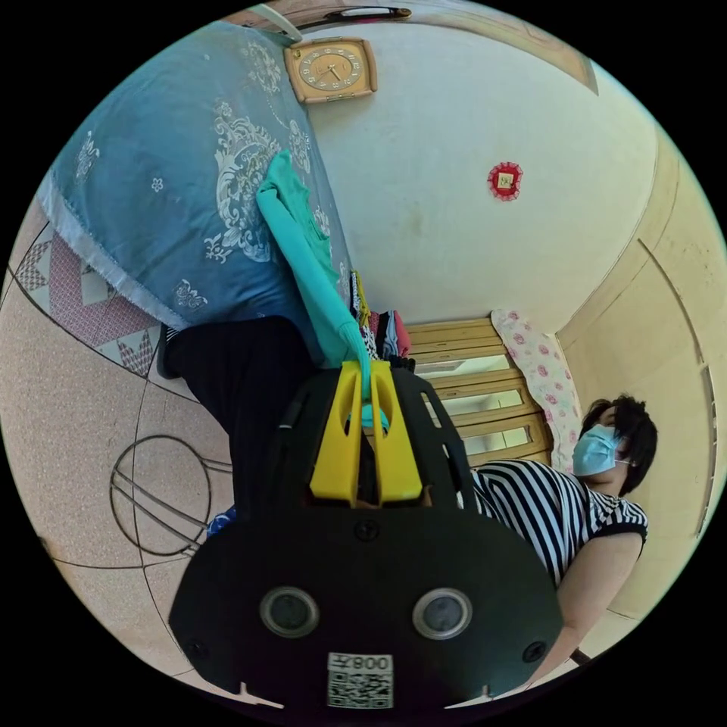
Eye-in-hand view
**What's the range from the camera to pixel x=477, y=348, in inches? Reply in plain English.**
The camera sees pixel x=477, y=348 at a depth of 93.7 in.

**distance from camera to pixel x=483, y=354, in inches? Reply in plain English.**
Pixel x=483, y=354 lies at roughly 91.9 in from the camera.

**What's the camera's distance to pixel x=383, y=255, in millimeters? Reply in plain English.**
The distance between the lens and pixel x=383, y=255 is 1754 mm.

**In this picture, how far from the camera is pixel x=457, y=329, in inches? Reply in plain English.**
The distance from the camera to pixel x=457, y=329 is 100.9 in.

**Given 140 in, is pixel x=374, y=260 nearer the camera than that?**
yes

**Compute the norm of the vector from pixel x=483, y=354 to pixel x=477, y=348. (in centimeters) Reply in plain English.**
Between pixel x=483, y=354 and pixel x=477, y=348, the distance is 10.6 cm.

